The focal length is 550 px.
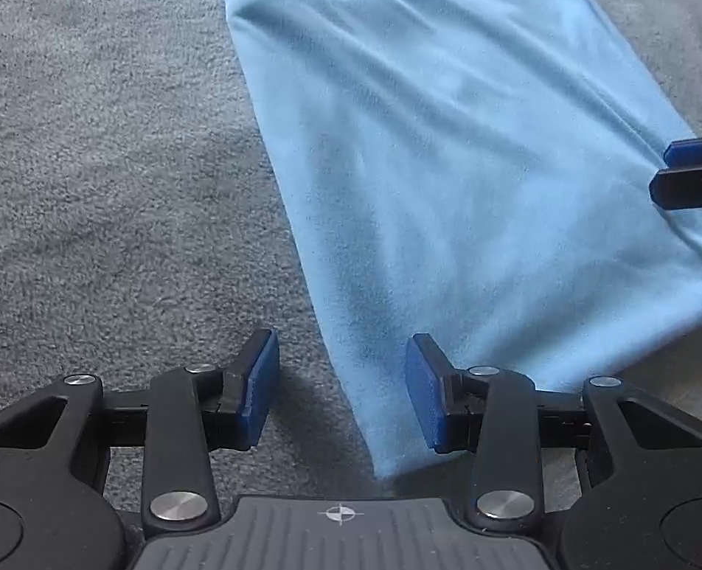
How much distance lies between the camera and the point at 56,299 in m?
0.160

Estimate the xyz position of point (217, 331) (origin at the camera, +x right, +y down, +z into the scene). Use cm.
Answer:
(-4.2, 1.5, 17.0)

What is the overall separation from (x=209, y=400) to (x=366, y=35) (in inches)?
7.35

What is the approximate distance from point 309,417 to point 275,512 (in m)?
0.099

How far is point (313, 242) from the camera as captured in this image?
176mm

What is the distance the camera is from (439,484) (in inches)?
6.22

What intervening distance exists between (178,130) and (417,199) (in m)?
0.094

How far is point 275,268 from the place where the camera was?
0.184 metres

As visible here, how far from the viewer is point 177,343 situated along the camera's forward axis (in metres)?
0.165

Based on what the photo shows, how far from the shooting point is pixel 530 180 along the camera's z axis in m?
0.213

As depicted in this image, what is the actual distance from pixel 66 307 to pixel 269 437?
76mm

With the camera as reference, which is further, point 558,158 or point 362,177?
point 558,158

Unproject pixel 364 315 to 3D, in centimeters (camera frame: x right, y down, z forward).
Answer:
(0.4, 0.9, 16.6)

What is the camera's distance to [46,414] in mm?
86

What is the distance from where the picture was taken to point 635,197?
0.729 ft

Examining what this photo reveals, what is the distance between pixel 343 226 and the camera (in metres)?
0.179

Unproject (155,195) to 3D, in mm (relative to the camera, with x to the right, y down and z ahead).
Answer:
(-69, -31, 183)

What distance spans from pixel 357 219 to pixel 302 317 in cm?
3.7

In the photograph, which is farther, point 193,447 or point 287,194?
point 287,194

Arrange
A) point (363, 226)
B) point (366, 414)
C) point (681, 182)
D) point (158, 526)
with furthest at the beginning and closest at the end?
point (681, 182)
point (363, 226)
point (366, 414)
point (158, 526)

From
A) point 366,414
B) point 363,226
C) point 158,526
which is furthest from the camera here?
point 363,226

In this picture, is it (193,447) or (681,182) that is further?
(681,182)

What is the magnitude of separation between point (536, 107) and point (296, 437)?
0.179m
